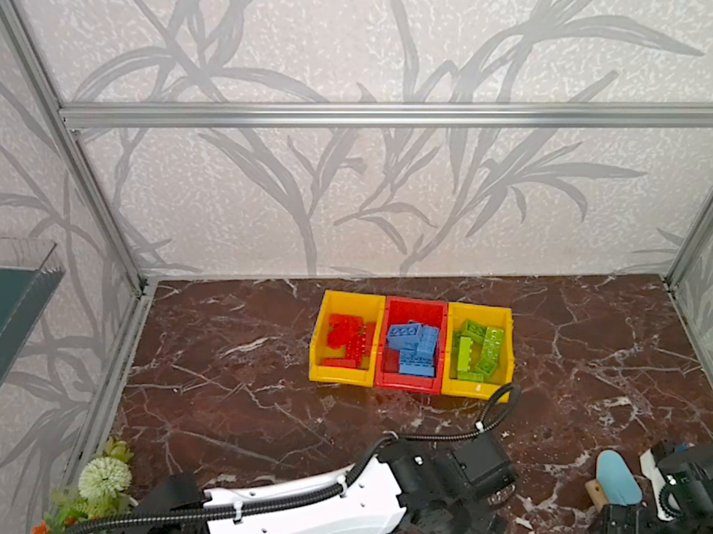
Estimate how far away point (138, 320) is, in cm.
119.0
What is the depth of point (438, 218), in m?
1.16
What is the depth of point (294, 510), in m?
0.48
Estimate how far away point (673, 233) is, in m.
1.19
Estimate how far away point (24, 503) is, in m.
0.90
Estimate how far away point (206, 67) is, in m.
0.92
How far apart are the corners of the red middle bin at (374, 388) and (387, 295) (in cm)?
18.4
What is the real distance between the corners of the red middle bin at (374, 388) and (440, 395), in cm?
11.8
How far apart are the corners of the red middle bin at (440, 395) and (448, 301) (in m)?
0.18
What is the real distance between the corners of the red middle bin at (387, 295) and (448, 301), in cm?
11.8
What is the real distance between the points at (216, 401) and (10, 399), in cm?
31.6
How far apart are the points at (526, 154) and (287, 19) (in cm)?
47.5
